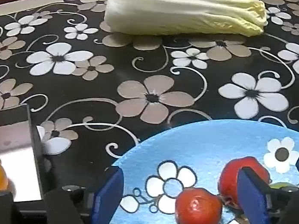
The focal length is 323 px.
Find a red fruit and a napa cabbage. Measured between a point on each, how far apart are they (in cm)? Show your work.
Red fruit: at (198, 211), depth ≈ 18.5 cm
Napa cabbage: at (181, 1), depth ≈ 36.0 cm
Difference in the image plane ≈ 18.0 cm
Depth difference = 36.0 − 18.5 = 17.5 cm
Straight-line distance = √(difference in the image plane² + depth difference²) = √(18.0² + 17.5²) = 25.1 cm
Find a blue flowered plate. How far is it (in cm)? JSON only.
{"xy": [216, 138], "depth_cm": 23.9}
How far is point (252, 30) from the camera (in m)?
0.394
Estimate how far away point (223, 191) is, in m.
0.209
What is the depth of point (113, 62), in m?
0.351
